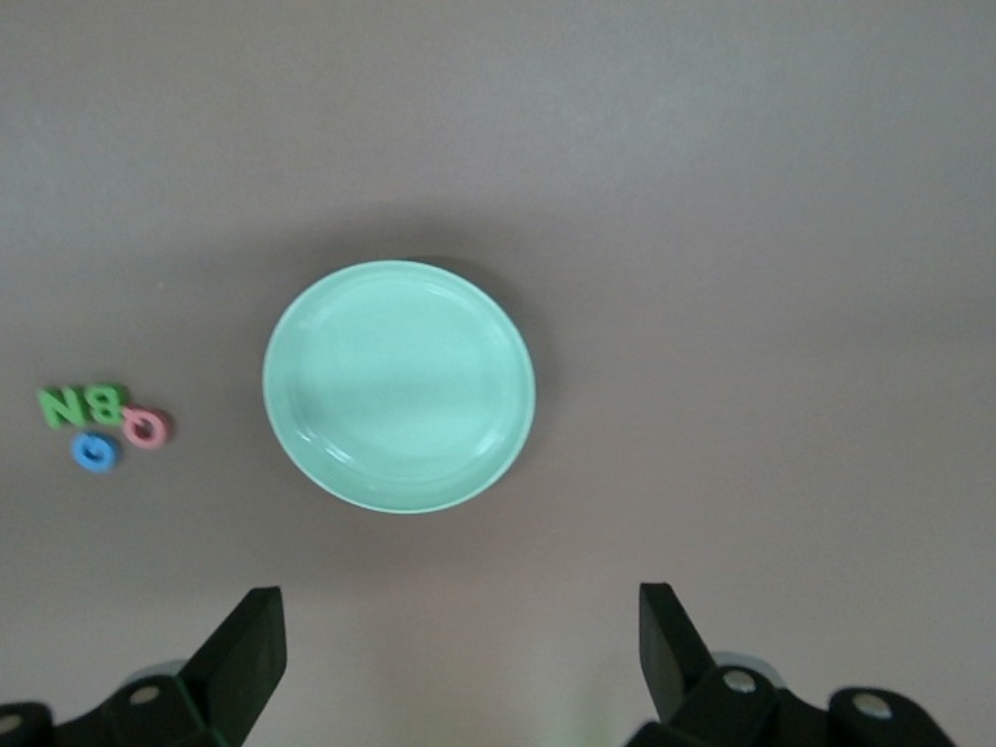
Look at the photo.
<question>how much do we shift the wrist sideways to center the fingers on the green plate at (400, 386)</question>
<answer>left by 6.4 centimetres</answer>
<question>What's the along-axis gap between the gripper tips and the green plate at (400, 386)?</question>
<answer>approximately 30.4 centimetres</answer>
<question>Need the vertical delta between the gripper's pointing axis and the green plate at (400, 386) in end-effector coordinates.</question>
<answer>up by 1.6 centimetres</answer>
